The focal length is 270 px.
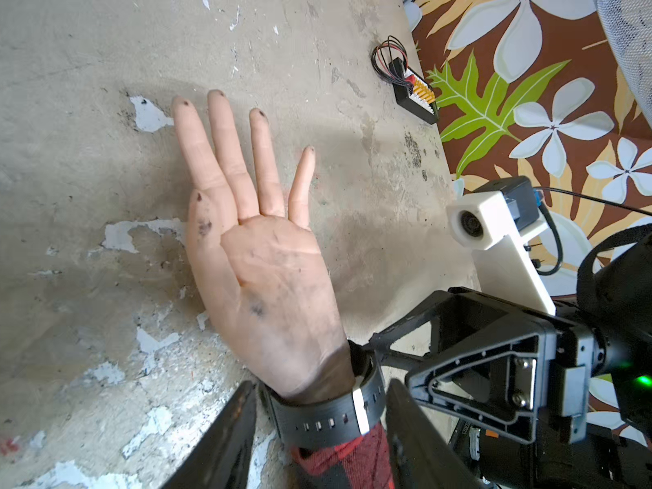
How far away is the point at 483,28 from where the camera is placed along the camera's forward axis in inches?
21.82

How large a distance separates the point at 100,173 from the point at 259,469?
19.0 centimetres

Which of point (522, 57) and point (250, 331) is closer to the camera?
point (250, 331)

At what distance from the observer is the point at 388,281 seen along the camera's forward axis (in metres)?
0.33

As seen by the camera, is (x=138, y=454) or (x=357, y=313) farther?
(x=357, y=313)

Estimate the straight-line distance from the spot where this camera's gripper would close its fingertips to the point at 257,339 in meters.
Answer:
0.05

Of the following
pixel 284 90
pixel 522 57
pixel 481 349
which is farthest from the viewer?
pixel 522 57

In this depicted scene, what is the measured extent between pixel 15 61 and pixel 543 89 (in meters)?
0.70

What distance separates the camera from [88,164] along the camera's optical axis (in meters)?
0.14

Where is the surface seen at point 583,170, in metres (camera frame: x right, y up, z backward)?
(0.464, 0.125, -0.495)

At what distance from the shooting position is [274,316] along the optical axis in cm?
14.2

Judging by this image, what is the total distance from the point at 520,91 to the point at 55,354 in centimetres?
72.3

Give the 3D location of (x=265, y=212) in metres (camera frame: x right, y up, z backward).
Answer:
(-0.038, 0.019, -0.173)

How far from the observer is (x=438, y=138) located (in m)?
0.56

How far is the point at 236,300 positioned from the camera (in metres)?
0.14

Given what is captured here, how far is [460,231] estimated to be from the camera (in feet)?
0.65

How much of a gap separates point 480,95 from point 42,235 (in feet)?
2.32

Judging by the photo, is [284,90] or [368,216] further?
[368,216]

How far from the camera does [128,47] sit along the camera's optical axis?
0.541ft

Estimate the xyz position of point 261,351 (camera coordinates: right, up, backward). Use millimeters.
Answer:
(-32, -50, -137)

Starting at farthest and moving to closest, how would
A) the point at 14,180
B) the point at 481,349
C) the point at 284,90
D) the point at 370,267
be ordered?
the point at 370,267 → the point at 284,90 → the point at 481,349 → the point at 14,180

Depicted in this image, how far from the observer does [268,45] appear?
0.25 meters

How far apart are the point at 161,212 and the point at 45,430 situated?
105 mm

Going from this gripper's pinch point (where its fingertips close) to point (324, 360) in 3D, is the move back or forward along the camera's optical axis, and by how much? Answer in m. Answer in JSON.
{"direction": "forward", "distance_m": 0.063}

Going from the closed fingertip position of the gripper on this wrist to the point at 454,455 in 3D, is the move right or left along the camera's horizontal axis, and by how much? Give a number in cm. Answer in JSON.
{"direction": "right", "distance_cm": 3.1}

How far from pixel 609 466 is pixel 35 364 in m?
0.48

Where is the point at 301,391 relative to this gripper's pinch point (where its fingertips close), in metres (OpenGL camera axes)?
(-0.013, -0.027, -0.056)
